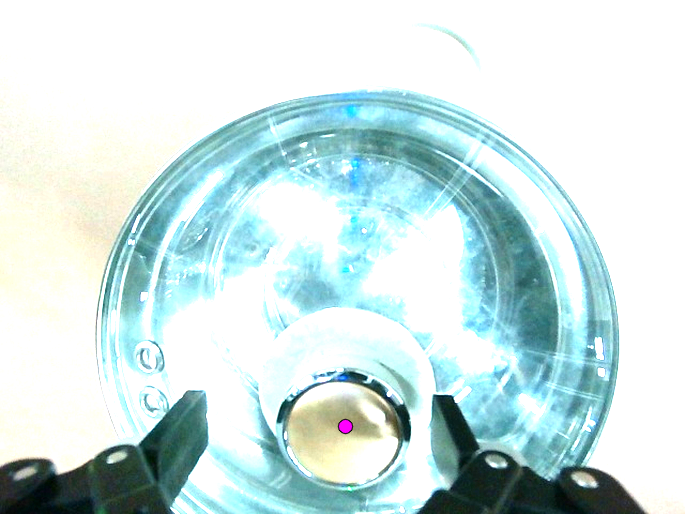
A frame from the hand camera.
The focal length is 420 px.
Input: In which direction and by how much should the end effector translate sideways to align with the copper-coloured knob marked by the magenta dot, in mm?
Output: right by 10 mm
